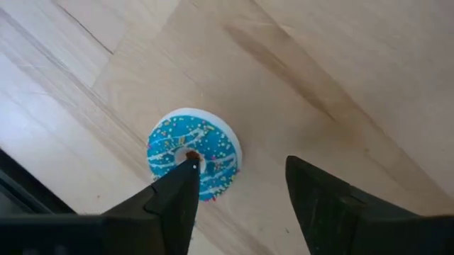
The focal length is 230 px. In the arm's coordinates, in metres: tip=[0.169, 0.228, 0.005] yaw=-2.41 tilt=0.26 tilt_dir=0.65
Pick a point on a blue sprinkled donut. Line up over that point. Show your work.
Blue sprinkled donut: pixel (189, 130)
Where the gripper would land: (254, 154)
Offset right in the picture ≈ -0.026 m
Offset up in the picture ≈ 0.018 m
Picture right, in the arm's axes = (cos(yaw), sin(yaw)) = (cos(-2.41), sin(-2.41)) = (-0.744, -0.668)
Picture up, in the arm's axes = (-sin(yaw), cos(yaw)) = (0.668, -0.744)
Move = offset right · picture right + offset up · picture up = -0.026 · (-0.744, -0.668) + 0.018 · (0.668, -0.744) = (0.031, 0.004) m
New position = tip + move = (0.169, 0.228) + (0.031, 0.004) = (0.200, 0.232) m
Distance to move = √(0.031² + 0.004²) = 0.031 m
Lined up before the move (within 0.02 m)? 0.031 ≥ 0.02, so no
